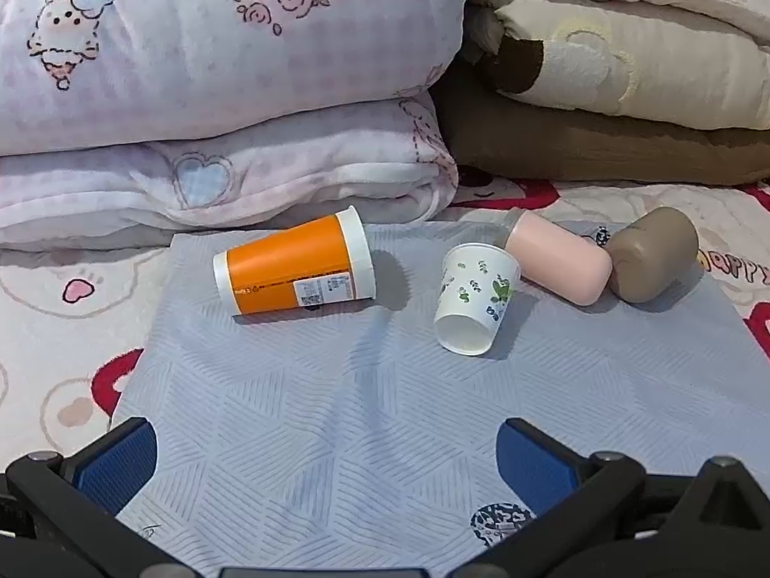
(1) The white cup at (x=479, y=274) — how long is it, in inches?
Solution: roughly 3.8in
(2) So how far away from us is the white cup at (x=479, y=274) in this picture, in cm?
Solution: roughly 43.4cm
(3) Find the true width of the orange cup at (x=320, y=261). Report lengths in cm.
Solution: roughly 6.9cm
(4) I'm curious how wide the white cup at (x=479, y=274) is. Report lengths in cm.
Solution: roughly 5.8cm
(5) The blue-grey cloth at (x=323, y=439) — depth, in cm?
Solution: roughly 38.9cm
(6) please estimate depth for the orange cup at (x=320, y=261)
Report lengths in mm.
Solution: roughly 454mm
